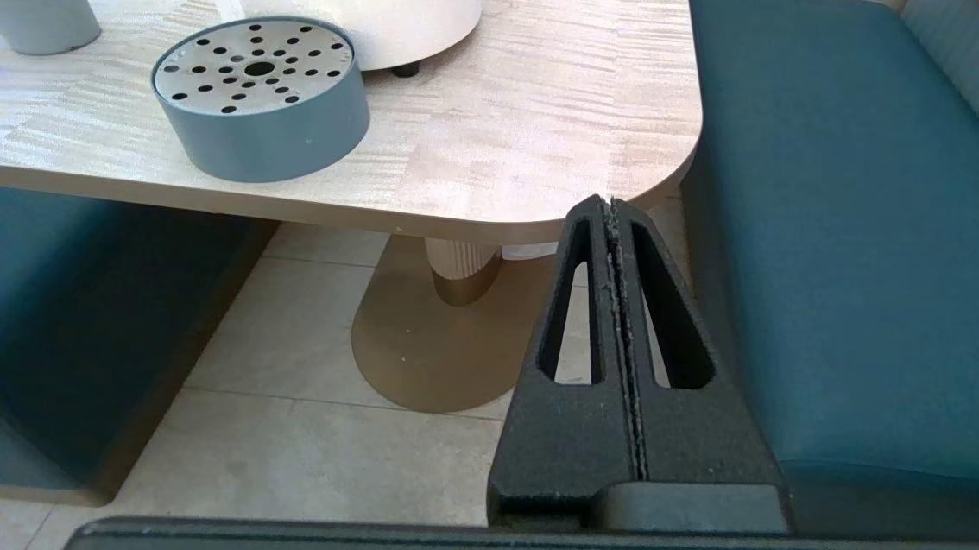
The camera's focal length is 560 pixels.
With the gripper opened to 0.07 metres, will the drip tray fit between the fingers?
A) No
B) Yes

A

